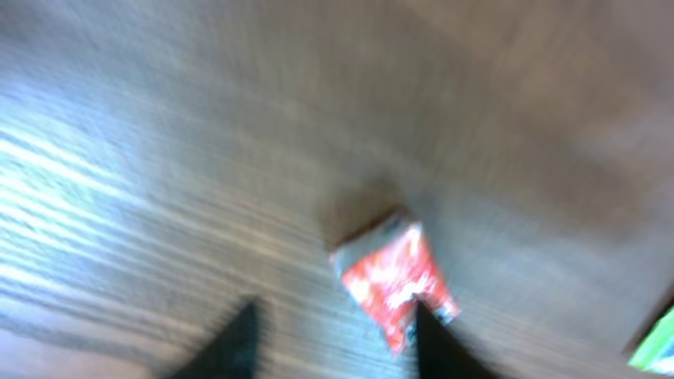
The side of the gripper that the pale green packet is on is the right.
Measured along the approach axis, the fingertips are short of the pale green packet by 0.142 m.
